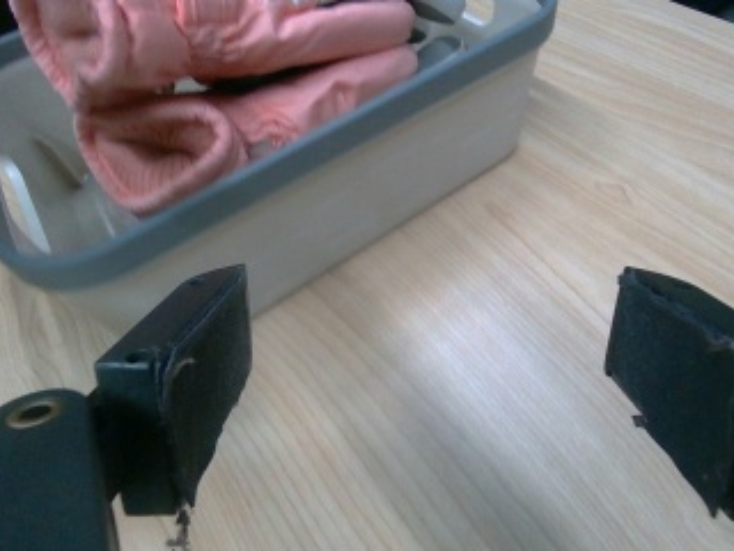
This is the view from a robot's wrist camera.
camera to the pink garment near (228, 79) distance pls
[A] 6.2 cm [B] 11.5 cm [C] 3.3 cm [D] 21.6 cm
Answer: D
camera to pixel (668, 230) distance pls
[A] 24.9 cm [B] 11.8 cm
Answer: A
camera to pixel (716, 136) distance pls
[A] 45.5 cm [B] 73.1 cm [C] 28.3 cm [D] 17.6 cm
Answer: C
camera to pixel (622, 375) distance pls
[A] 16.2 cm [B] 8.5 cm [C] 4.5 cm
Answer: B
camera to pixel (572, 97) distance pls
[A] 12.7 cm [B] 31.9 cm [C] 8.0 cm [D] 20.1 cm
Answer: B
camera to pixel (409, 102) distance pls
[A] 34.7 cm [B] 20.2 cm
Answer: B
